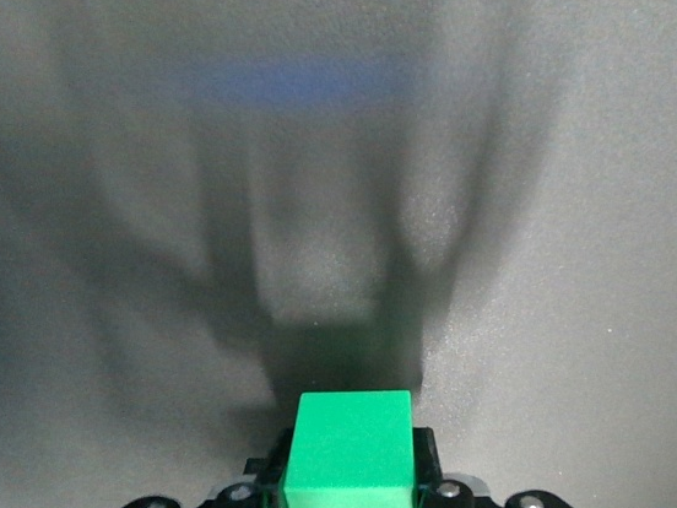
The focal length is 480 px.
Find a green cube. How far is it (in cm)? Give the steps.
Pixel: (350, 474)
Endpoints: (287, 474), (413, 471)
Size in pixels = sqrt((413 - 287)**2 + (474 - 471)**2) = 126 px
Physical size ~ 3.4 cm
Distance from the camera = focal length * physical size / size in pixels = 480 * 3.4 / 126 = 13.0 cm
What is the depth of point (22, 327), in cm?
14.6
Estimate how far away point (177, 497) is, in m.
0.196
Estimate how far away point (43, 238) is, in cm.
13.0
